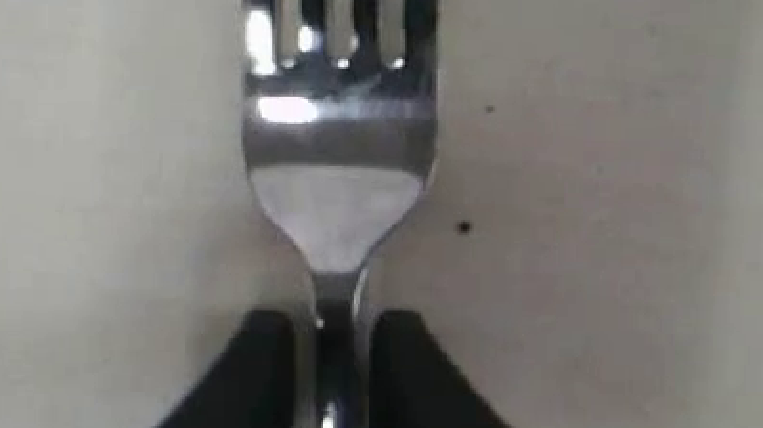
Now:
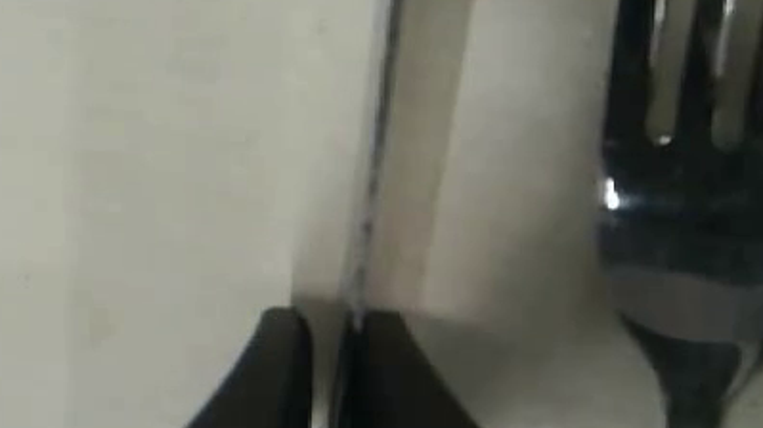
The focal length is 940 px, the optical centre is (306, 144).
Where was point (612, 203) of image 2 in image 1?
[255, 115]
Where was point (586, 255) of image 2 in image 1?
[238, 175]
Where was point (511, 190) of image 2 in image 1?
[169, 124]
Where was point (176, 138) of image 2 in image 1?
out of view
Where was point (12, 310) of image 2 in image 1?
out of view
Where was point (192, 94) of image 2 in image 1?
out of view
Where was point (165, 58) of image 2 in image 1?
out of view
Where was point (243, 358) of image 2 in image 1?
on the gripper
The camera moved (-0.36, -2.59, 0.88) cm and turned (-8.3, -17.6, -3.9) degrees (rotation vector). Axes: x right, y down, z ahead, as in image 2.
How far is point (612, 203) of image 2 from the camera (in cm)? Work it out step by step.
Match in image 1: (255, 115)
Lens distortion: small
Without the rotation = (255, 115) rotated by (8.3, 17.6, 3.9) degrees = (558, -20)
Disparity in y = -20 - 203 = -223 px
Pixels from centre = -20 - 144 = -164 px
Depth = (focal length · move down - pixels from centre · move ahead) / disparity = (940 · (-2.59) - (-164) · 0.88) / (-223) = (-2434.6 - (-144.32)) / (-223) = -2290.28 / (-223) = 10.3 cm
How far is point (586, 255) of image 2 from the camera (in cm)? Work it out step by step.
Match in image 1: (238, 175)
Lens distortion: small
Without the rotation = (238, 175) rotated by (8.3, 17.6, 3.9) degrees = (535, 42)
Disparity in y = 42 - 255 = -213 px
Pixels from centre = 42 - 144 = -102 px
Depth = (focal length · move down - pixels from centre · move ahead) / disparity = (940 · (-2.59) - (-102) · 0.88) / (-213) = (-2434.6 - (-89.76)) / (-213) = -2344.84 / (-213) = 11.0 cm
